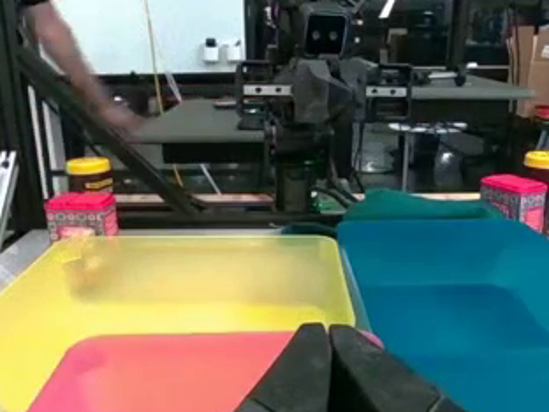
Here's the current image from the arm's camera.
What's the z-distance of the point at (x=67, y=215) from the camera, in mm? 598 millimeters
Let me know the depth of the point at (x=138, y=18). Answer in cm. 326.0 centimeters
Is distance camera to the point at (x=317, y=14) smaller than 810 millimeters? Yep
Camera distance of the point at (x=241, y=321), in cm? 50.2 centimeters
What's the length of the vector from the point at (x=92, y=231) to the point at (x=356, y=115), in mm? 300 millimeters
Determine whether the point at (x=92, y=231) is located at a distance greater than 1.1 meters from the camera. Nope
